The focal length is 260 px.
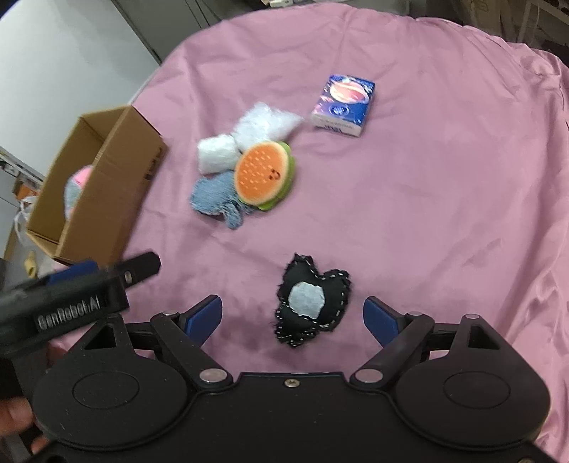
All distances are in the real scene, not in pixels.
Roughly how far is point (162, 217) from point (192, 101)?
0.18 m

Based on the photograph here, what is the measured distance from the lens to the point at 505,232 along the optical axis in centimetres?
16.8

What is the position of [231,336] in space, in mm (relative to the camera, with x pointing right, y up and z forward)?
(-50, -84, 206)

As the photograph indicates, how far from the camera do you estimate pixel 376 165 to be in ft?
0.72

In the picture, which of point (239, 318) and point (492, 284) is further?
point (239, 318)

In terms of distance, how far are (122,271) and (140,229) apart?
18.0 cm

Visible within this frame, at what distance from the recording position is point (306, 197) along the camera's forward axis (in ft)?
0.75

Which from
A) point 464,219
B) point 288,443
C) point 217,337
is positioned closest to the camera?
point 288,443

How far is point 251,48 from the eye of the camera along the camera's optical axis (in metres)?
0.34

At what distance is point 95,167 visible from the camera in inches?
8.61

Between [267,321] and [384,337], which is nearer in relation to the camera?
[384,337]

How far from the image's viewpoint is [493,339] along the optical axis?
65mm

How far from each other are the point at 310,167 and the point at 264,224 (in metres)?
0.07

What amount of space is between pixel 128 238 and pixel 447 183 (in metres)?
0.35

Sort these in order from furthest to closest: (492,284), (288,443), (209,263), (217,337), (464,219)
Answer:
(209,263), (217,337), (464,219), (492,284), (288,443)

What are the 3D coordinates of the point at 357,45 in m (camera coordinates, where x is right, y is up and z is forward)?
(0.088, 0.254, 0.283)

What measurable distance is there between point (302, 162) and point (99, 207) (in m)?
0.22

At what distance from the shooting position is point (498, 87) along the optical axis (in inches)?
8.07

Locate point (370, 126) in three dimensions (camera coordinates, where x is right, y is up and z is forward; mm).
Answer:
(76, 105, 236)

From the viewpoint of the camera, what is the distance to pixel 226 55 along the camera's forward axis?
346 mm

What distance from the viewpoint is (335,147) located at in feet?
0.78

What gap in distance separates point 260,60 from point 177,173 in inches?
7.89

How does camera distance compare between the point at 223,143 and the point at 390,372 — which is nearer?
the point at 390,372
